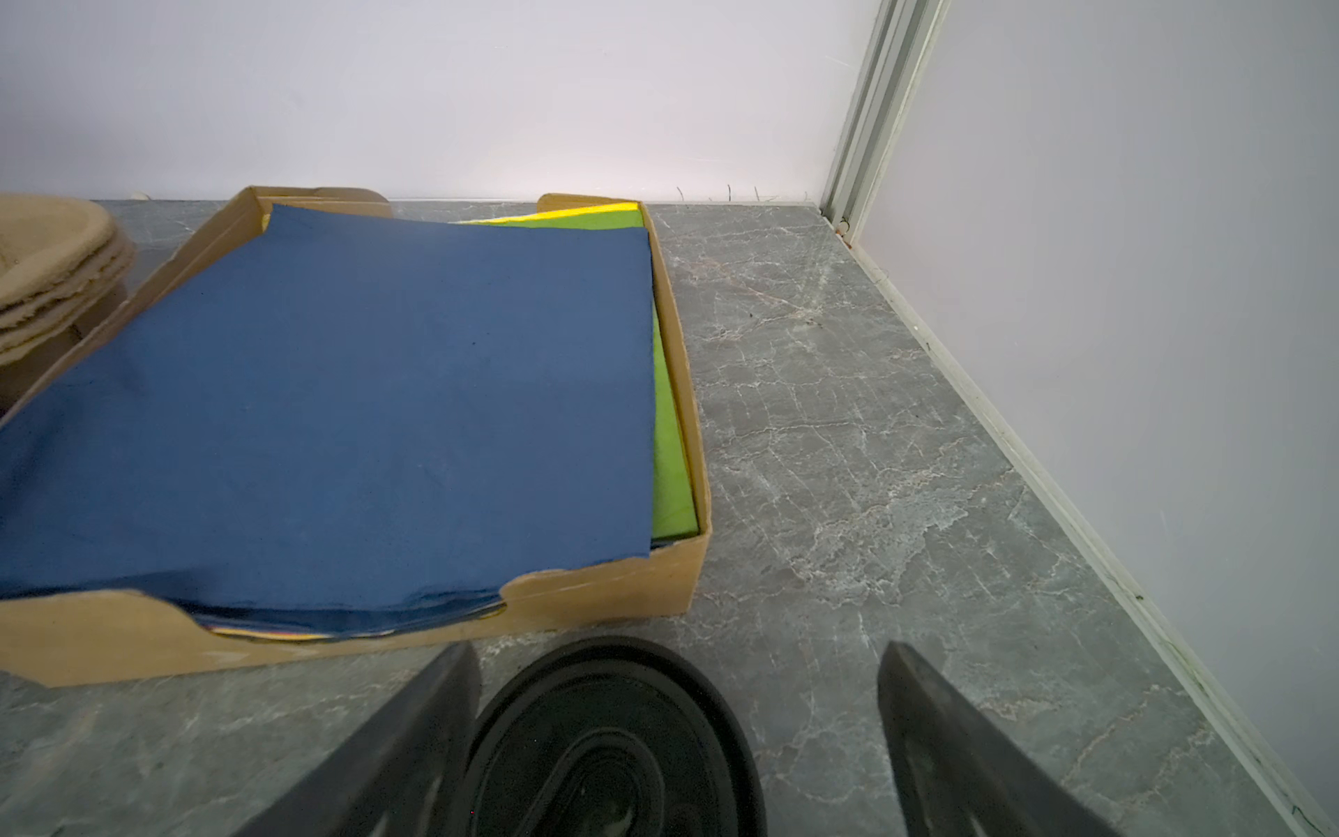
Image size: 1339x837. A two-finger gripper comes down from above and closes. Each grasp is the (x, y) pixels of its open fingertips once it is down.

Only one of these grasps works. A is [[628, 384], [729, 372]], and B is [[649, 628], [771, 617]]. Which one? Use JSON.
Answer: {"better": "A", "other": "misses"}

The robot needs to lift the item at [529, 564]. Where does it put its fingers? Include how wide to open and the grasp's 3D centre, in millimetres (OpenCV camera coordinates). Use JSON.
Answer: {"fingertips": [[642, 335], [699, 336]], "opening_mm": 27, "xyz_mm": [-2, -29, 215]}

